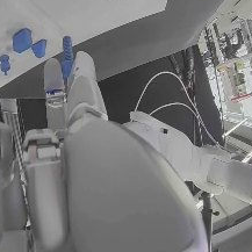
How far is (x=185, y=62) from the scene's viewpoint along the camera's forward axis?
735 millimetres

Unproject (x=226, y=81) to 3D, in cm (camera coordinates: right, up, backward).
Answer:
(239.8, 79.1, -322.5)

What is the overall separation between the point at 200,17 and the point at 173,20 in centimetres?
9.7

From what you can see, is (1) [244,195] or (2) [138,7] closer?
(2) [138,7]

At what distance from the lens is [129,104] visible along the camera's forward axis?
781mm

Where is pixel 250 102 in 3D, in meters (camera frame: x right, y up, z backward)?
(3.043, 0.396, -3.146)

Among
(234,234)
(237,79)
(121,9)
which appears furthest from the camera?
(237,79)

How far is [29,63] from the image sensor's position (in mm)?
251

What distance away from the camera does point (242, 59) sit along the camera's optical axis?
2.842 metres

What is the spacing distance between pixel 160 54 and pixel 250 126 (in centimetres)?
409.7

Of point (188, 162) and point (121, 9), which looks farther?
point (188, 162)

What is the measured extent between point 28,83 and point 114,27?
26.2 cm

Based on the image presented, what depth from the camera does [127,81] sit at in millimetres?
781

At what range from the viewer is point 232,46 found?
2889mm

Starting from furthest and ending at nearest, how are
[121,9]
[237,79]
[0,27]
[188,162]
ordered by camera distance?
[237,79] → [188,162] → [121,9] → [0,27]

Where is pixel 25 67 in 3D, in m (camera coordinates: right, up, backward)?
(-0.200, 0.090, -0.261)

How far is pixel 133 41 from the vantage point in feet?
1.173

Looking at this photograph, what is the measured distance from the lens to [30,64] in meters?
0.259

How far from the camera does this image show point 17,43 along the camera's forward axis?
0.480 feet

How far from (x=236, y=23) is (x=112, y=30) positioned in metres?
3.788

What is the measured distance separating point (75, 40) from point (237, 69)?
3.925 m

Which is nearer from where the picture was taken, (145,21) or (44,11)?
(44,11)

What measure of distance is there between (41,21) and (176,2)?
0.726 feet
